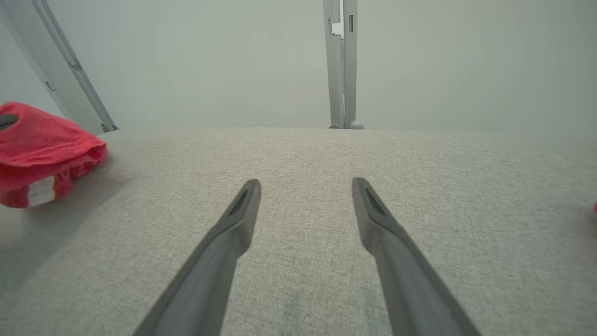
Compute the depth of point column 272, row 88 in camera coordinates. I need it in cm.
About 67.8cm.
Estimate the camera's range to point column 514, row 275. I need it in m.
About 0.139m.
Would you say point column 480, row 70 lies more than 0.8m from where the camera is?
No.
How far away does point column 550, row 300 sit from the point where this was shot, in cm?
About 12.4cm.
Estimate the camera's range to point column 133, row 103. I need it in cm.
About 90.0cm.
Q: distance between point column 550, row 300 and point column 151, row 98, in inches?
About 41.8in.
